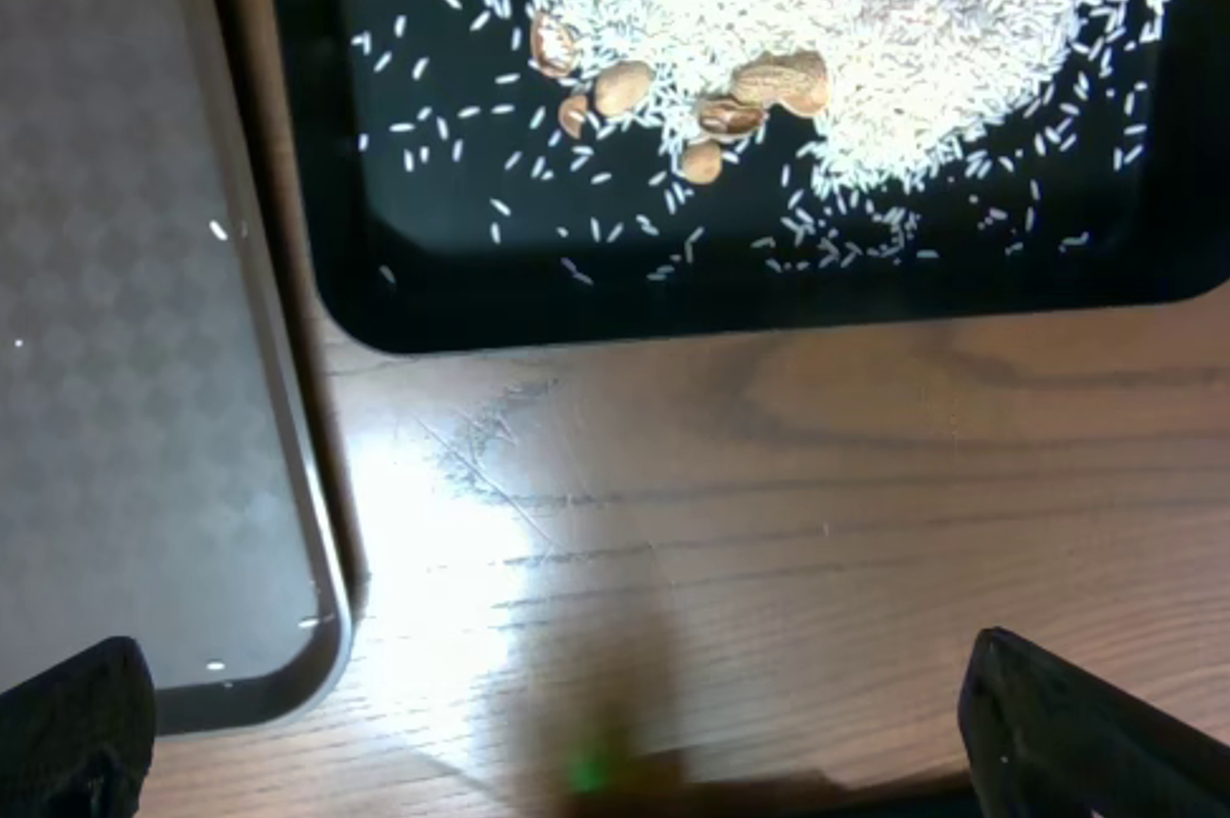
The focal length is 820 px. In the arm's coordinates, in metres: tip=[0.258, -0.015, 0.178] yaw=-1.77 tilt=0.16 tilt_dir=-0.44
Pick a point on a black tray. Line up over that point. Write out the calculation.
Black tray: pixel (1173, 215)
Spot straight below the gripper: (522, 356)
Error right in the picture ≈ 0.207 m
Error up in the picture ≈ 0.049 m
Picture right, in the arm's axes = (cos(yaw), sin(yaw)) = (cos(-1.77), sin(-1.77)) = (-0.198, -0.980)
Picture up, in the arm's axes = (-sin(yaw), cos(yaw)) = (0.980, -0.198)
Move = error right × picture right + error up × picture up = 0.207 × (-0.198, -0.980) + 0.049 × (0.980, -0.198) = (0.007, -0.213) m
Goal = tip + move = (0.258, -0.015) + (0.007, -0.213) = (0.265, -0.228) m
Distance to move = √(0.007² + (-0.213)²) = 0.213 m
Lined up already (within 0.02 m)? 0.213 ≥ 0.02, so no
